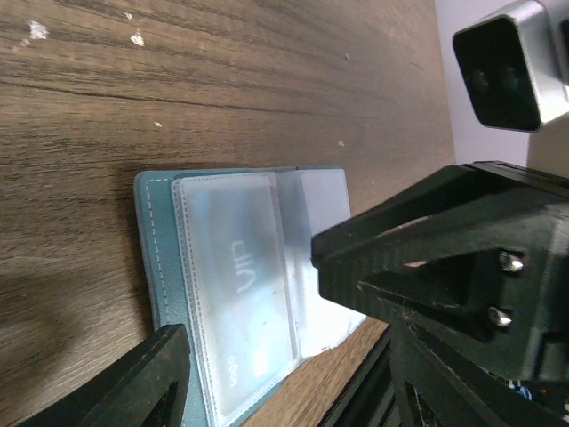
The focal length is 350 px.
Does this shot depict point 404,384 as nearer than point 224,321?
Yes

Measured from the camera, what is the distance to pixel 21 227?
91 millimetres

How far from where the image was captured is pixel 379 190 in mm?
308

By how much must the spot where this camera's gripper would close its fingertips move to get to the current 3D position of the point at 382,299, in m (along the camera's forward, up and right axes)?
(0.032, 0.004, 0.034)

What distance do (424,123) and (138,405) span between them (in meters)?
0.48

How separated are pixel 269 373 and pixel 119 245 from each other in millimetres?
87

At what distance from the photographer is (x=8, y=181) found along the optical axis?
9.0 centimetres

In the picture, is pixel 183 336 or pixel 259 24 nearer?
pixel 183 336

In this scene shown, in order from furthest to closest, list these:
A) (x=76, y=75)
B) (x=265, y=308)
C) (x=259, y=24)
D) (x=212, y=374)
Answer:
(x=259, y=24)
(x=265, y=308)
(x=212, y=374)
(x=76, y=75)

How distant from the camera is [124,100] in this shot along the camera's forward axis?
0.387 feet

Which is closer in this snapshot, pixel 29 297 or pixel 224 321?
pixel 29 297

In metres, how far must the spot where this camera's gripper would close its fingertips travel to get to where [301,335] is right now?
0.09

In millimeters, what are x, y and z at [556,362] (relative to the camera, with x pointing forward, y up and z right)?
(116, -49, 91)

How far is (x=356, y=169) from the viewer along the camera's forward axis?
0.27 metres

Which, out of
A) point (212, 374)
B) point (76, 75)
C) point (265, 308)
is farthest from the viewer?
point (265, 308)

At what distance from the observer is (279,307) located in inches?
6.41

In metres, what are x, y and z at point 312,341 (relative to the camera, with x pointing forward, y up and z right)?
(0.180, -0.065, 0.013)

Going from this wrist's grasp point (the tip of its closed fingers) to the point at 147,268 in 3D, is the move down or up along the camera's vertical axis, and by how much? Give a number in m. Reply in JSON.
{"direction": "up", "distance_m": 0.018}

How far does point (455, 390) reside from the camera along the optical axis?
60 millimetres

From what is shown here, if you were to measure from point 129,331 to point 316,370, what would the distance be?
0.406 feet

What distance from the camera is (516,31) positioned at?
0.11 m

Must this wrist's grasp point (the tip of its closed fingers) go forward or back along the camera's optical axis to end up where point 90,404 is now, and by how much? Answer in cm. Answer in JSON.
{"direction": "back", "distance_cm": 3.9}

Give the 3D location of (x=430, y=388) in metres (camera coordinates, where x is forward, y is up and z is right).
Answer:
(0.071, -0.035, 0.029)

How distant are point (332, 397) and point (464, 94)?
638 millimetres

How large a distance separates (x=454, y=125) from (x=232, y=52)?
2.052ft

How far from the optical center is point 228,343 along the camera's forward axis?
135 millimetres

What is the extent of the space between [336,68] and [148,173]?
0.19 meters
